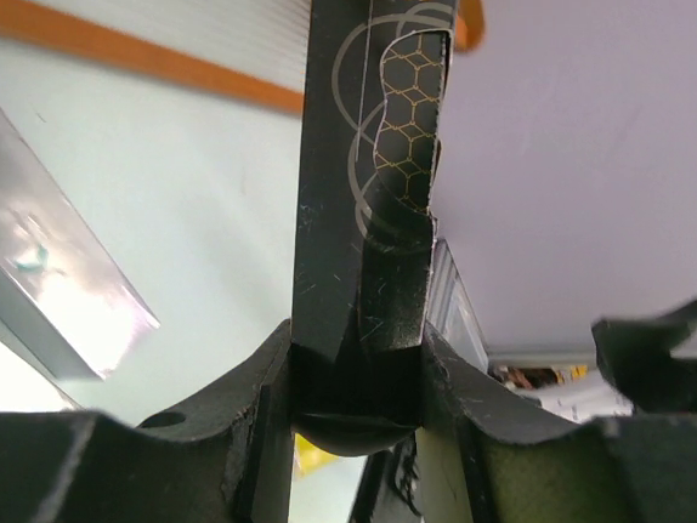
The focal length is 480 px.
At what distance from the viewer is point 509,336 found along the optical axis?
0.910 m

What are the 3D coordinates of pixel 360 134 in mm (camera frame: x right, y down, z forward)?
(3, -32, 119)

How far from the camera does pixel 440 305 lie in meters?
0.736

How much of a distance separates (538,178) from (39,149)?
607 millimetres

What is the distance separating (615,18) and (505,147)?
0.631 feet

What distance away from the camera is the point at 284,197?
1.417ft

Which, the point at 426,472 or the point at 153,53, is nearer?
the point at 426,472

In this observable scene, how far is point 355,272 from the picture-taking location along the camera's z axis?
119 mm

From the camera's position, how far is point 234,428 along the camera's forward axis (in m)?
0.068

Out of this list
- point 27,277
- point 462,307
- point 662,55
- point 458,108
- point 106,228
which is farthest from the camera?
point 462,307

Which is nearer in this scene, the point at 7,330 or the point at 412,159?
the point at 412,159

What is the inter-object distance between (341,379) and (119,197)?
0.738ft

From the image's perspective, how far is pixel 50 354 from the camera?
21.9cm

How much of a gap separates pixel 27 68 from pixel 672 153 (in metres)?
0.671

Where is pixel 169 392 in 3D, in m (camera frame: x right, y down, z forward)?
(-0.113, 0.083, 0.299)

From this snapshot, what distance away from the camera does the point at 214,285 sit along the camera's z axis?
345mm

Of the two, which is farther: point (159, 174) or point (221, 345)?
point (221, 345)

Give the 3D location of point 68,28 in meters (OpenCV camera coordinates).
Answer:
(-0.146, -0.122, 0.252)

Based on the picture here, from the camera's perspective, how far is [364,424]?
0.122m

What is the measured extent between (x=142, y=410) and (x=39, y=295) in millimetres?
105

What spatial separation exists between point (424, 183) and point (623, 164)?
619 mm

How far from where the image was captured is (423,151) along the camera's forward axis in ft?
0.385

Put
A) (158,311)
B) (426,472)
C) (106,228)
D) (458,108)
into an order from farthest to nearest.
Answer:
1. (458,108)
2. (158,311)
3. (106,228)
4. (426,472)
